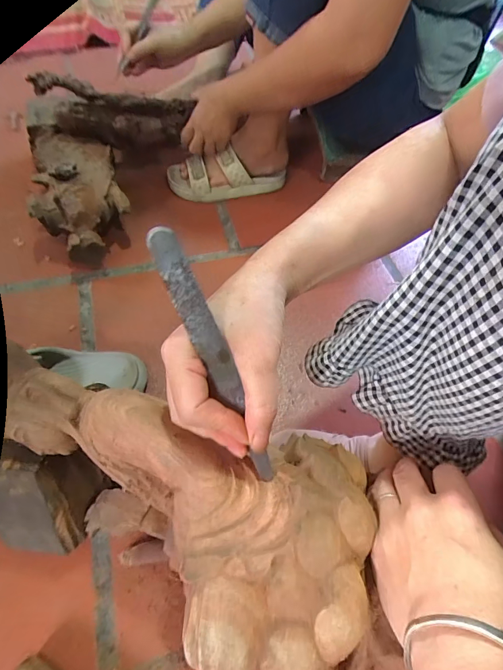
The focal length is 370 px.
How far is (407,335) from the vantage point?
233mm

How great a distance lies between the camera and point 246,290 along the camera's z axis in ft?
0.774

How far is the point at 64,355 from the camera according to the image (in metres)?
0.486

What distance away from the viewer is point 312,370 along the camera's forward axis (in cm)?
30.9

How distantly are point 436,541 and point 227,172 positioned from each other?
2.083 ft

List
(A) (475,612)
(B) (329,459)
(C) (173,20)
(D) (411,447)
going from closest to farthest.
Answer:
(A) (475,612) < (B) (329,459) < (D) (411,447) < (C) (173,20)

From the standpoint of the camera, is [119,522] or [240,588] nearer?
[240,588]

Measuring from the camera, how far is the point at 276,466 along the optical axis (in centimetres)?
26.4

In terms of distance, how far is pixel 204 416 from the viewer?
0.219 m

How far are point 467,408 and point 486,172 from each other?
5.63 inches

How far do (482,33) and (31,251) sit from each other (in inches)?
32.04

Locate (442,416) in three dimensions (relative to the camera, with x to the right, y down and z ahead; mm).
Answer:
(140, 60, 270)

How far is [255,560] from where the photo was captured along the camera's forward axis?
21.4 centimetres

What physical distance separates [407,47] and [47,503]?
766 mm

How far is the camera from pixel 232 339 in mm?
225

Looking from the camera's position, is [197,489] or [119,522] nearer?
[197,489]

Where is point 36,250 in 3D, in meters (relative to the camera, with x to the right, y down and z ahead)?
(-0.361, -0.142, 0.618)

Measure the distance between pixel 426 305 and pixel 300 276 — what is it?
8.4 cm

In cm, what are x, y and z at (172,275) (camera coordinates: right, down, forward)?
(-4.5, -3.4, 20.9)

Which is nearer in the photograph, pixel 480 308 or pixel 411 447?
pixel 480 308

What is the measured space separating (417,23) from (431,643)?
739 mm

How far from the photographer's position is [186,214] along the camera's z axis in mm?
708

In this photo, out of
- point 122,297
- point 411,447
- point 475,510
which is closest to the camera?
point 475,510
